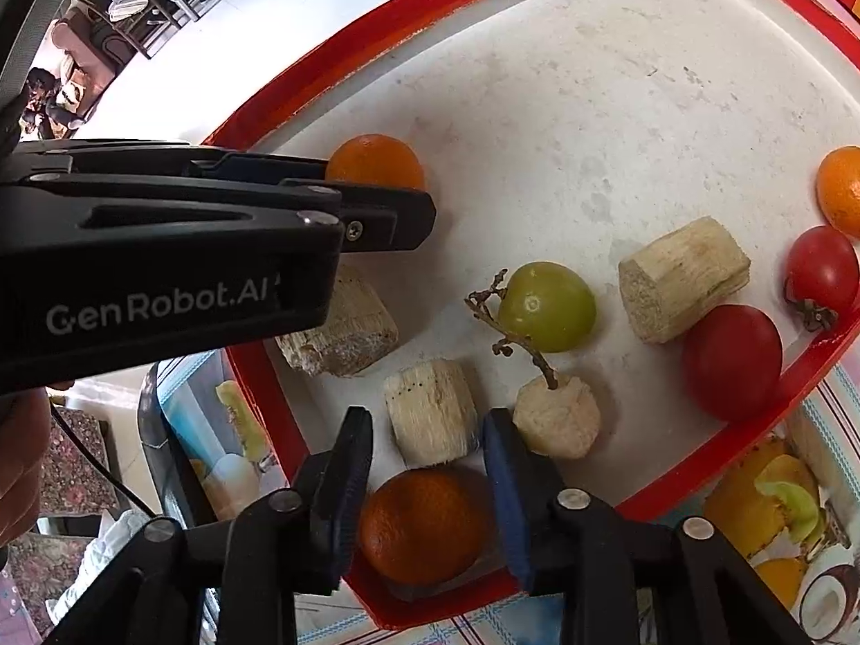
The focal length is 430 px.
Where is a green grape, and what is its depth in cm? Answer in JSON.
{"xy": [549, 304], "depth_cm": 10.9}
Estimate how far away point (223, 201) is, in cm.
6.9
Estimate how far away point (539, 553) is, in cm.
6.7
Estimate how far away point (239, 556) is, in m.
0.059
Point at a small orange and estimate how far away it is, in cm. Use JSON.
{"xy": [380, 160], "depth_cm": 12.8}
